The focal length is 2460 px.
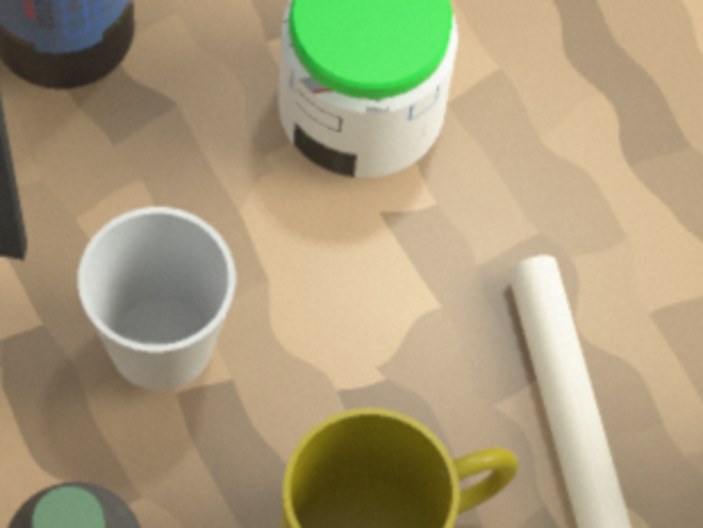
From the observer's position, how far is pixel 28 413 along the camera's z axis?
1205mm

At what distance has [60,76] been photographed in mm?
1264

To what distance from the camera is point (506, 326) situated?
1236 millimetres

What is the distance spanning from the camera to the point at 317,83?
1.19m

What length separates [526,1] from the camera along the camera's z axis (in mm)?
1311

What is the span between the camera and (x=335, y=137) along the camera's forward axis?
1222mm

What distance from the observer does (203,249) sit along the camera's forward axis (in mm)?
1175

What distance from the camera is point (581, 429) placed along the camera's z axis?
1.19m
